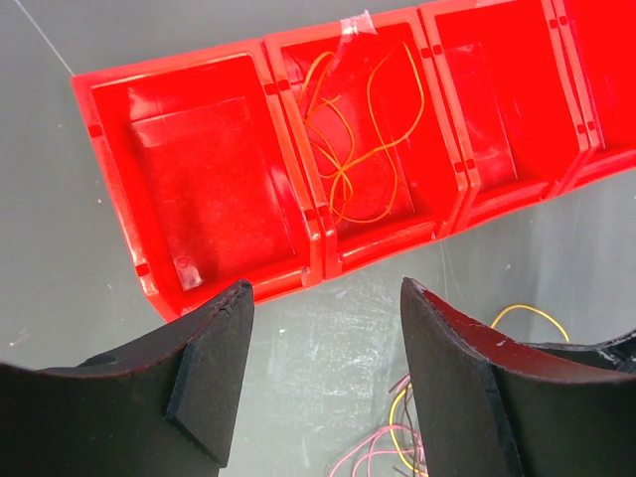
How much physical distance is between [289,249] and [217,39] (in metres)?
0.190

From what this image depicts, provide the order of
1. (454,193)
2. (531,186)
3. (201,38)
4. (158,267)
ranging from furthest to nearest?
1. (531,186)
2. (201,38)
3. (454,193)
4. (158,267)

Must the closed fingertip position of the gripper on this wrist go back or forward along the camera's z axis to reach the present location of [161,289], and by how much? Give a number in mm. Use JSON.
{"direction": "forward", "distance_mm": 101}

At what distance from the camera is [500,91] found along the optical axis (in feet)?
1.266

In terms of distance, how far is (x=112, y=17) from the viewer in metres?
0.307

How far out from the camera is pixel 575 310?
418 mm

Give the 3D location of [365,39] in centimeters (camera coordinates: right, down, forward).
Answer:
(3.1, -14.7, 28.3)

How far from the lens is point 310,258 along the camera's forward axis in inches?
11.22

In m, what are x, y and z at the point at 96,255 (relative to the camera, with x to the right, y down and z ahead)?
(-0.180, 0.013, 0.306)

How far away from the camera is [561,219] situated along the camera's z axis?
0.413m

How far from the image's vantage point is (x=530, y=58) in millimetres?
339

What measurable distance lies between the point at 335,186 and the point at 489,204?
137mm

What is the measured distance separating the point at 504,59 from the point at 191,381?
40.2 cm

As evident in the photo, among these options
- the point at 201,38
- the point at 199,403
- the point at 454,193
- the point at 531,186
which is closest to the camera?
the point at 199,403

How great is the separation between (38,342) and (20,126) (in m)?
0.166

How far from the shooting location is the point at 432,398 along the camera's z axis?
102 millimetres

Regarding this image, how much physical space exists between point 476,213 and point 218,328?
289 mm

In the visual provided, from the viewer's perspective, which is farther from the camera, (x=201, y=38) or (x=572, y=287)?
(x=572, y=287)

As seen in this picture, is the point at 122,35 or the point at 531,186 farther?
the point at 531,186

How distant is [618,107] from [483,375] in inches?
18.10

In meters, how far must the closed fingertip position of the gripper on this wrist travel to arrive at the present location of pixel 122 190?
0.161

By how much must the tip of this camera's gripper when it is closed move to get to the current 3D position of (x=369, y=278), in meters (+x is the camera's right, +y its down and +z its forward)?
(0.042, 0.018, 0.211)

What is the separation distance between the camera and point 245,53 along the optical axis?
10.07 inches

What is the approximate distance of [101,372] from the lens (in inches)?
2.37

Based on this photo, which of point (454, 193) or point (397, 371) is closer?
point (454, 193)

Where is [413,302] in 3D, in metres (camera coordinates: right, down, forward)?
(0.029, 0.020, 0.124)

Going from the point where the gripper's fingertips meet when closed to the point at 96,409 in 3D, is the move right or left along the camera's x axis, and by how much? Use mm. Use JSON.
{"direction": "left", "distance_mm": 32}
